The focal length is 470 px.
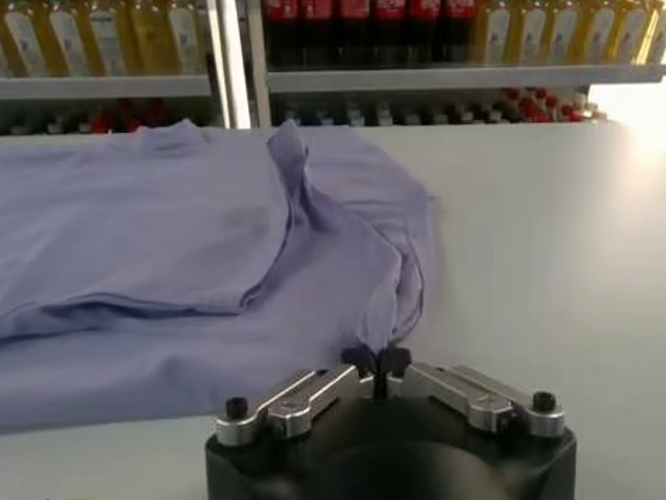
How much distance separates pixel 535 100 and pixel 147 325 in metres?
1.151

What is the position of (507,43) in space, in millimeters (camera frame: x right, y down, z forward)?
(364, -431, 954)

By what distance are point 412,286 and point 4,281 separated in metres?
0.242

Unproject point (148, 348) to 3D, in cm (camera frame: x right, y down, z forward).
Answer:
(-9.5, 5.1, 24.9)

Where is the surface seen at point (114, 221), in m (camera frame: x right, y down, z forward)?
(-0.151, -0.020, 0.335)

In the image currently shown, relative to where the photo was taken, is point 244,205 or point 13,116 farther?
point 13,116

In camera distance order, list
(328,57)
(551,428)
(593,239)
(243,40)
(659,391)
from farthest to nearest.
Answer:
(328,57), (243,40), (593,239), (659,391), (551,428)

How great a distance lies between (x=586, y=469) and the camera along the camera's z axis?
0.180 meters

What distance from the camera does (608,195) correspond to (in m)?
0.365

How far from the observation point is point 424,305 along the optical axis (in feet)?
0.866

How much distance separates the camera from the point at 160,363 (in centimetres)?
24.7

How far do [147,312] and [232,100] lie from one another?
0.685 metres

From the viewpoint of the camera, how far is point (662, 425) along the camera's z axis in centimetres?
19.4

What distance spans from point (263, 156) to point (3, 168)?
21.9cm

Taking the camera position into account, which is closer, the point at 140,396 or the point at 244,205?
the point at 140,396

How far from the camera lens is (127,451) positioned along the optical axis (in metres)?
0.196

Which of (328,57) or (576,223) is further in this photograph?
(328,57)

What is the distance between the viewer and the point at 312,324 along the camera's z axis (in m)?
0.260

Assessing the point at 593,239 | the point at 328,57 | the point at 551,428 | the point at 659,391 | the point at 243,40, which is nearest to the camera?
the point at 551,428

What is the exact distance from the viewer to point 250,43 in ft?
2.949

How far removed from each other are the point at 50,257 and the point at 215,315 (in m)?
0.121

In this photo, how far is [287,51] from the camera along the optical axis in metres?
0.949

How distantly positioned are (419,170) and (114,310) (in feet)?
0.858
